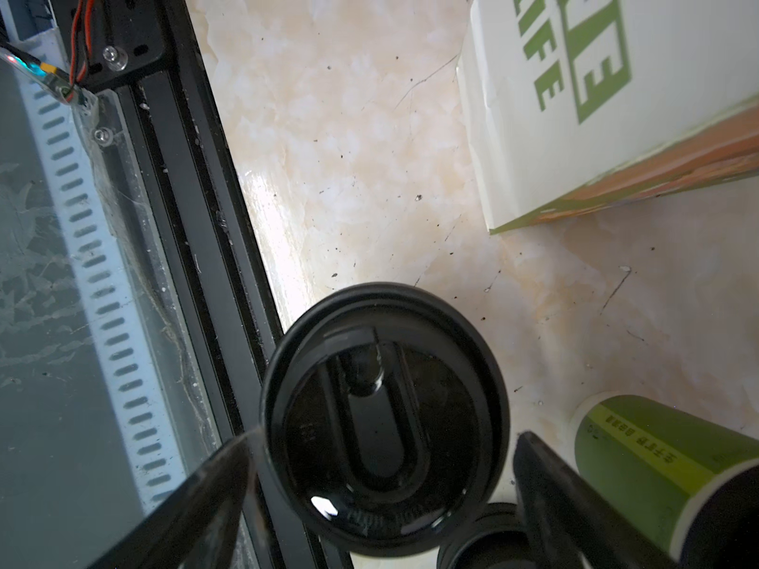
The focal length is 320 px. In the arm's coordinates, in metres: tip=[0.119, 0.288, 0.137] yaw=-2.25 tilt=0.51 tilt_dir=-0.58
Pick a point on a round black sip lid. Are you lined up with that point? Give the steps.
Round black sip lid: pixel (384, 409)
Going straight down, the gripper lands at: (376, 443)
Gap right in the picture ≈ 0.002 m
Gap up in the picture ≈ 0.010 m
Picture right, in the arm's axes = (cos(yaw), sin(yaw)) = (cos(-2.25), sin(-2.25)) = (-0.628, -0.778)
Picture up, in the arm's axes = (-sin(yaw), cos(yaw)) = (0.778, -0.628)
Move = gap right × picture right + gap up × picture up = 0.002 × (-0.628, -0.778) + 0.010 × (0.778, -0.628) = (0.007, -0.008) m
New position = tip + move = (0.119, 0.288) + (0.007, -0.008) = (0.126, 0.280) m
Distance to move = √(0.007² + (-0.008)²) = 0.011 m
Lined up (within 0.02 m)? 0.011 < 0.02, so yes
